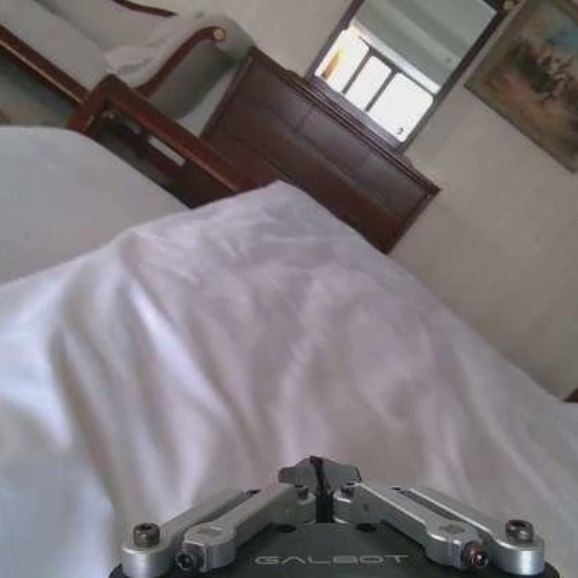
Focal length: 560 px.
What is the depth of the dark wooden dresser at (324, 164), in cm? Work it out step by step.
Real size: about 112.6 cm
Endpoints: (228, 91), (407, 227)
Apparent size = sqrt((407 - 228)^2 + (227 - 91)^2) = 225 px
Depth = focal length * real size / apparent size = 560 * 112.6 / 225 = 280.2 cm
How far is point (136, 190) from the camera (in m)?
1.261
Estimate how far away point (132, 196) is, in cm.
121.2
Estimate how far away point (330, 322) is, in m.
0.719
